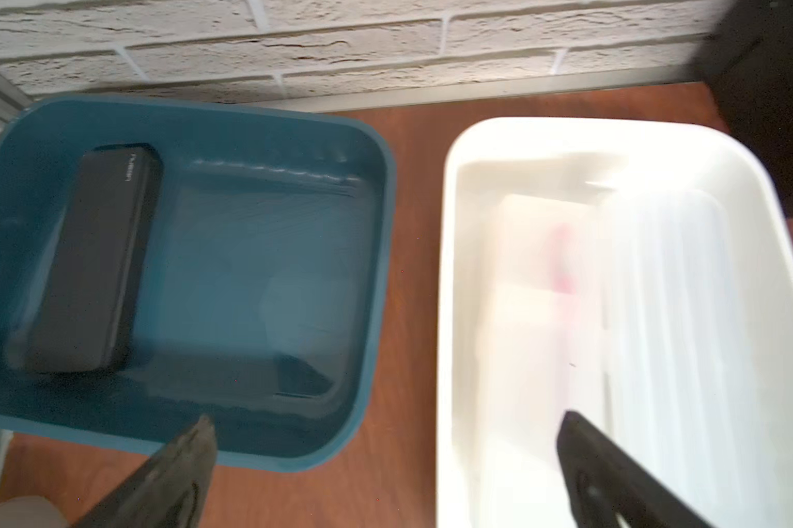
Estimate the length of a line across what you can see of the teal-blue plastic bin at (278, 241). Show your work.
Real span ≈ 25.4 cm
Edges: (124, 450), (171, 101)
Span in pixels = √((171 − 124)² + (450 − 101)²) = 352 px
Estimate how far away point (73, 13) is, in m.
0.312
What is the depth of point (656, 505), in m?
0.064
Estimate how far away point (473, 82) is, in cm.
41.0
